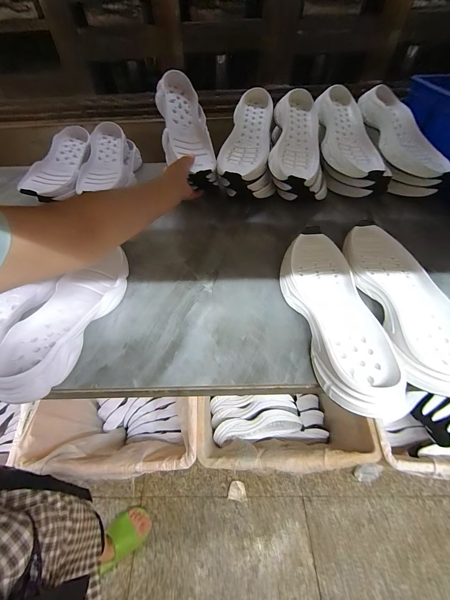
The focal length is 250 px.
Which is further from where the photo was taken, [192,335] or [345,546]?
[345,546]

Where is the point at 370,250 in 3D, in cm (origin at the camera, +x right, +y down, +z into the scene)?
(26.0, -9.5, 46.3)

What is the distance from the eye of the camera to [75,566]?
56.1 centimetres

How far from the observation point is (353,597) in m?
0.915

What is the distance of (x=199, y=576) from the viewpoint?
3.080ft

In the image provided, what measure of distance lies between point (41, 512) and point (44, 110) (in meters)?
2.110

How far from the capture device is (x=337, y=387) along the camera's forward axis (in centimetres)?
32.2

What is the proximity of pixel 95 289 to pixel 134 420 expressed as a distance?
749 millimetres

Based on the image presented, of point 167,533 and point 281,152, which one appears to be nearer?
point 281,152

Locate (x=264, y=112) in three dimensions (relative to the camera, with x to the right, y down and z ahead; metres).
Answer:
(0.094, -0.469, 0.587)

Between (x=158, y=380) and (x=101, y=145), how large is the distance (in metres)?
0.626

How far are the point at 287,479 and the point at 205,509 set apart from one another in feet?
1.105

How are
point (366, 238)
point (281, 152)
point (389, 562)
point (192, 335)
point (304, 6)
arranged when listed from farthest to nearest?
point (304, 6)
point (389, 562)
point (281, 152)
point (366, 238)
point (192, 335)

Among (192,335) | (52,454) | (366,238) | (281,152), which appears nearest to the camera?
(192,335)

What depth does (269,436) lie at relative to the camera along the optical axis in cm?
91.9

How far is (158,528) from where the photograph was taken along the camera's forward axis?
3.261 feet

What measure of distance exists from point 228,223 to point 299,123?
0.312 meters

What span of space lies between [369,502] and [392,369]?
101.9 cm

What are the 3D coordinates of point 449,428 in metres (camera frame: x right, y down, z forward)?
(0.583, 0.327, 0.734)

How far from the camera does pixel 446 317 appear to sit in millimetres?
376

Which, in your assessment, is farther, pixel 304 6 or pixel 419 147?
pixel 304 6

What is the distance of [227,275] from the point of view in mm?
456

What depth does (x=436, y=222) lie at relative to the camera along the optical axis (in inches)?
21.61
